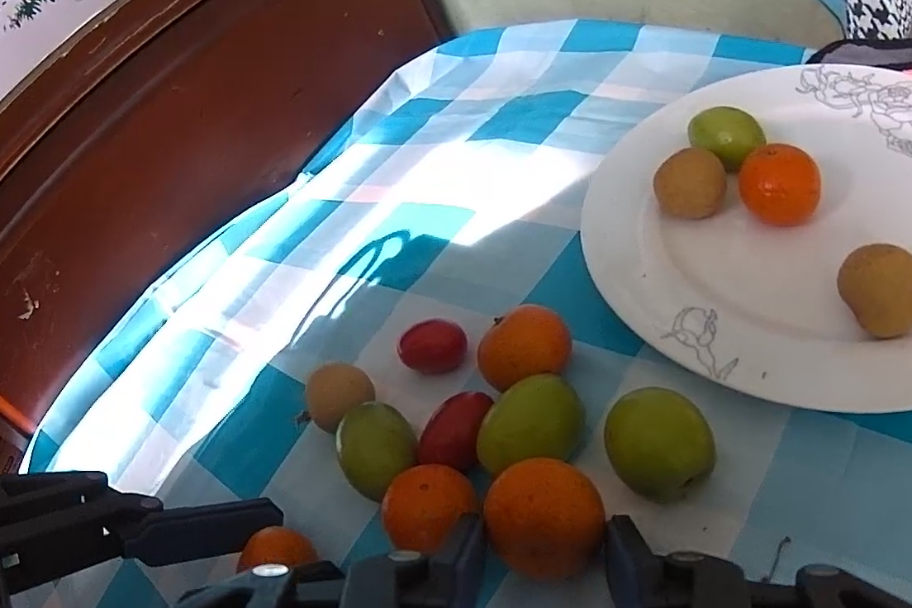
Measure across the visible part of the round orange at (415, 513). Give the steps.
Actual size ~ 2.9 cm
Edges: (390, 539), (458, 472)
Apparent size = sqrt((458 - 390)**2 + (539 - 472)**2) = 95 px
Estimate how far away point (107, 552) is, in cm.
15.7
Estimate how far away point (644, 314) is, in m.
0.200
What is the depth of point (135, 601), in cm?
21.6
